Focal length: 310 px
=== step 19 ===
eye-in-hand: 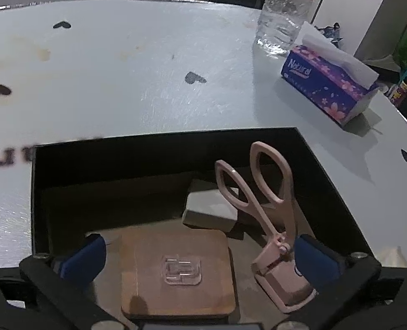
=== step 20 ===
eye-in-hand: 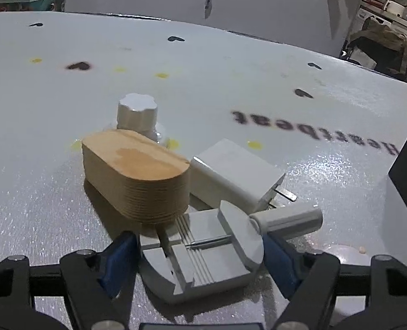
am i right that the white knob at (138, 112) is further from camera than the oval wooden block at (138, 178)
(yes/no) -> Yes.
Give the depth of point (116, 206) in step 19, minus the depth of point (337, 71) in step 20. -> -0.306 m.
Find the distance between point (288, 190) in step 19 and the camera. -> Roughly 0.185 m.
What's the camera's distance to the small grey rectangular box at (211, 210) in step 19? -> Roughly 0.225 m.
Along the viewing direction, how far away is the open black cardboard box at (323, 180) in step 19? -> Roughly 0.213 m.
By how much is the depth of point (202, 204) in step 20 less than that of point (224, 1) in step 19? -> 0.812 m.
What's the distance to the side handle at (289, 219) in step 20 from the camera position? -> Roughly 0.159 m.
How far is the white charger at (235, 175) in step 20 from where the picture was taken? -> Roughly 0.186 m.
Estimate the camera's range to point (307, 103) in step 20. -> Roughly 0.374 m.
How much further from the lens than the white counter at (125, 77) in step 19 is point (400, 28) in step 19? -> Roughly 1.046 m.
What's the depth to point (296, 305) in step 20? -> Roughly 0.070 m.
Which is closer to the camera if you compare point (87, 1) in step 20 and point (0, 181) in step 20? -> Point (0, 181) in step 20.
